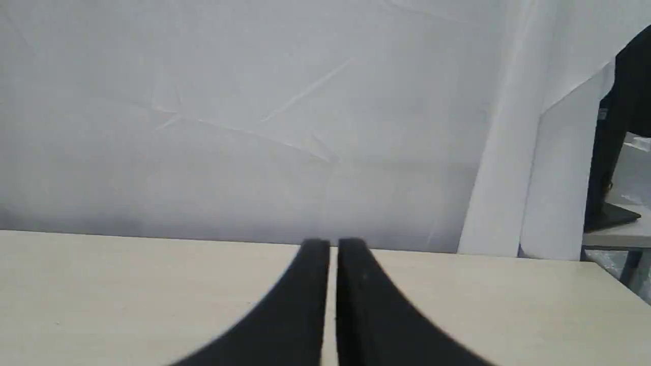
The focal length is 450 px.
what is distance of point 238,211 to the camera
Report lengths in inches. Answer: Relative to the camera, point 238,211 sits at a depth of 28.1in.
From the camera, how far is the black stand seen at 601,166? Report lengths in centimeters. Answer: The depth of the black stand seen at 601,166 is 71.1cm.
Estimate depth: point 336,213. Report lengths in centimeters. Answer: Looking through the camera, point 336,213 is about 70.9cm away.
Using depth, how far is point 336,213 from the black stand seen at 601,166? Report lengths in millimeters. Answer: The real-world distance between point 336,213 and the black stand seen at 601,166 is approximately 418mm.
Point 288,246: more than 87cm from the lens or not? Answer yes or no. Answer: No.
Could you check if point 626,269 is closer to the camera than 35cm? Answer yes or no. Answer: No.
